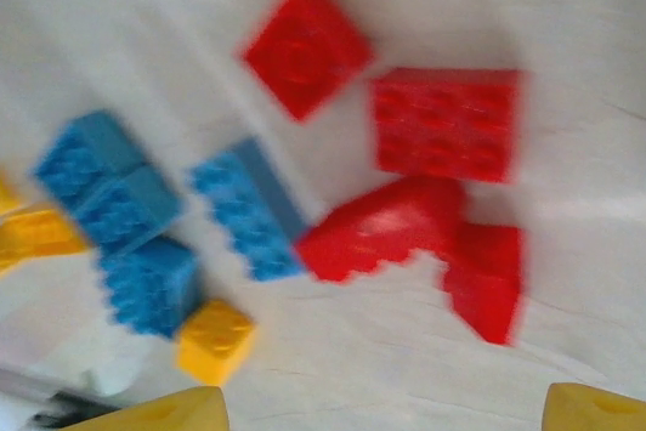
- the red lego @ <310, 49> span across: 0.035 m
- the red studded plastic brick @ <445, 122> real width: 0.045 m
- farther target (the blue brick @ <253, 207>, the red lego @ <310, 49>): the blue brick
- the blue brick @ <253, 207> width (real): 0.031 m
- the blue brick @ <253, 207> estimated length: 0.061 m
